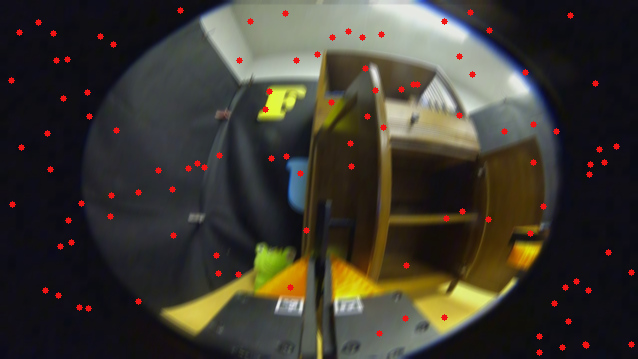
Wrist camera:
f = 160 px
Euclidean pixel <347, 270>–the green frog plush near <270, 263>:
0.419 metres
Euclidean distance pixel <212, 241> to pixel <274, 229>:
0.388 metres
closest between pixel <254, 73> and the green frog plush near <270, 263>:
the green frog plush near <270, 263>
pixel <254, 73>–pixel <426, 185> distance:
1.827 metres
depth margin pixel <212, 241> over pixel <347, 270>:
0.596 metres
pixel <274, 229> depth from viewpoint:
0.800 metres
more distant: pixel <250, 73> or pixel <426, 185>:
pixel <250, 73>
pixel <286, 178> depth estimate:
0.849 metres
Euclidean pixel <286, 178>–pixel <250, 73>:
1.403 metres
